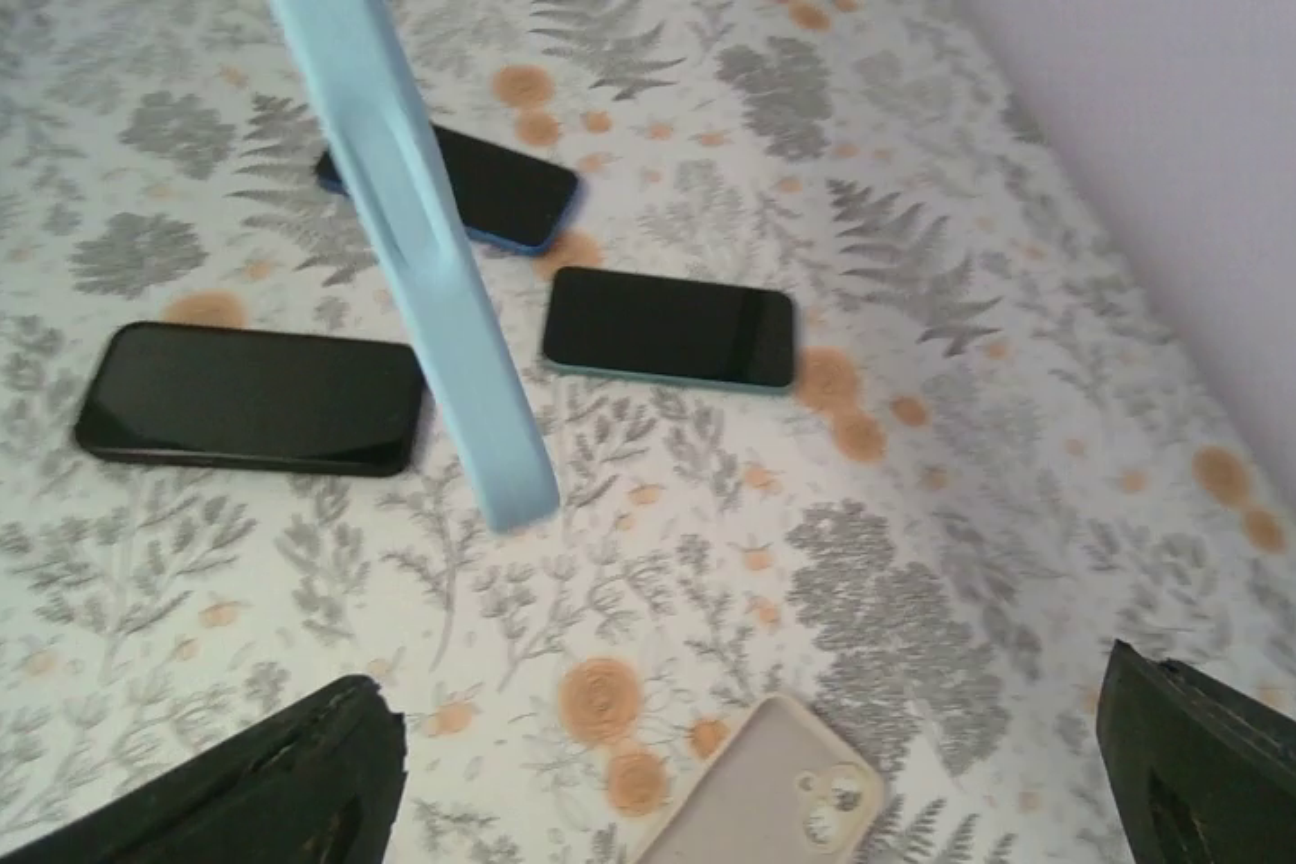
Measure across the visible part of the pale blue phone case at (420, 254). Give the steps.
Real size: about 1.1 cm
Opposite edges: (383, 269), (465, 237)
Size in pixels = sqrt((465 - 383)^2 + (269 - 237)^2) = 88 px
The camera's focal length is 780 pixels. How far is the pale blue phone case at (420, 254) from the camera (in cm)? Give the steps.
Distance from the camera = focal length * real size / size in pixels = 780 * 1.1 / 88 = 9.8 cm
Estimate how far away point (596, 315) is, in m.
0.447
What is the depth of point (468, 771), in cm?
34.2
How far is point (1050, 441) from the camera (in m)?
0.477
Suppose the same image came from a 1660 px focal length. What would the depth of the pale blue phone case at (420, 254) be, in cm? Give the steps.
Distance from the camera = focal length * real size / size in pixels = 1660 * 1.1 / 88 = 20.8 cm
